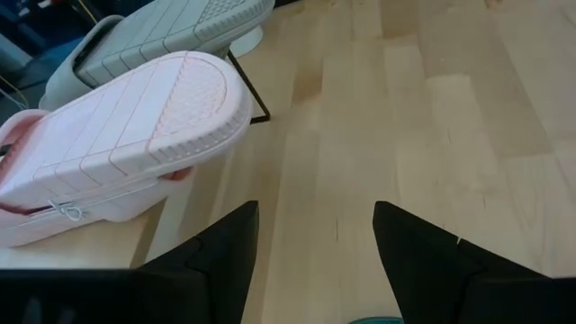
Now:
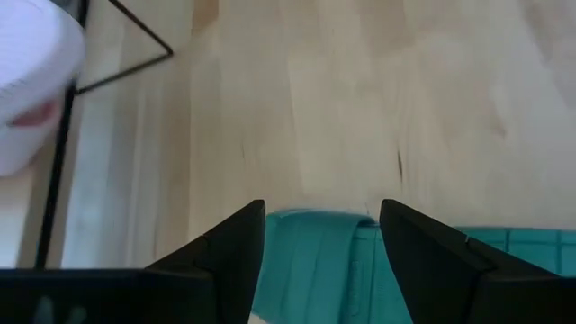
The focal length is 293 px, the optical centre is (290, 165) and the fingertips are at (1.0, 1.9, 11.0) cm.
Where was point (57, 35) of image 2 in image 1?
[239, 95]
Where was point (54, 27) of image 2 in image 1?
[237, 88]
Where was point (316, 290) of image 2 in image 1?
out of view
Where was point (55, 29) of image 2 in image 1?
[238, 89]
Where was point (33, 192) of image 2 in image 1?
[139, 243]
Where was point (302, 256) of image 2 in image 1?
out of view
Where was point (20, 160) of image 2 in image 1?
[139, 208]
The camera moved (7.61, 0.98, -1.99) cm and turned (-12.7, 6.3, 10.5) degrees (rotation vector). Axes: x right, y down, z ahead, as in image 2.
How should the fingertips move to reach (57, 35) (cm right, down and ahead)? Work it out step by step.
Match in image 1: (239, 95)
Lens distortion: small
Without the rotation = (239, 95) rotated by (12.7, -6.3, -10.5) degrees = (180, 34)
Disparity in x = 180 - 57 = 123 px
Pixels from centre = 180 - 290 = -110 px
Depth = (focal length * move right - pixels from centre * move ahead) / disparity = (293 * 7.61 - (-110) * (-1.99)) / 123 = (2229.73 - 218.9) / 123 = 2010.83 / 123 = 16.3 cm
Right of the camera ~ -13.2 cm
Down from the camera ~ -7.3 cm
Offset = (right, down, depth) - fingertips = (-13.2, -7.3, 16.3) - (1.0, 1.9, 11.0) = (-14.2, -9.2, 5.3) cm
Would closing now pinch that exact spot? no
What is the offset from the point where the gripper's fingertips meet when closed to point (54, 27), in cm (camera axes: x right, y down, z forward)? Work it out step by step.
Match in image 1: (237, 88)
Lens distortion: small
Without the rotation = (237, 88) rotated by (12.7, -6.3, -10.5) degrees = (175, 26)
Disparity in x = 175 - 54 = 121 px
Pixels from centre = 175 - 290 = -115 px
Depth = (focal length * move right - pixels from centre * move ahead) / disparity = (293 * 7.61 - (-115) * (-1.99)) / 121 = (2229.73 - 228.85) / 121 = 2000.88 / 121 = 16.5 cm
Right of the camera ~ -13.5 cm
Down from the camera ~ -7.9 cm
Offset = (right, down, depth) - fingertips = (-13.5, -7.9, 16.5) - (1.0, 1.9, 11.0) = (-14.5, -9.8, 5.5) cm
Would closing now pinch that exact spot? no
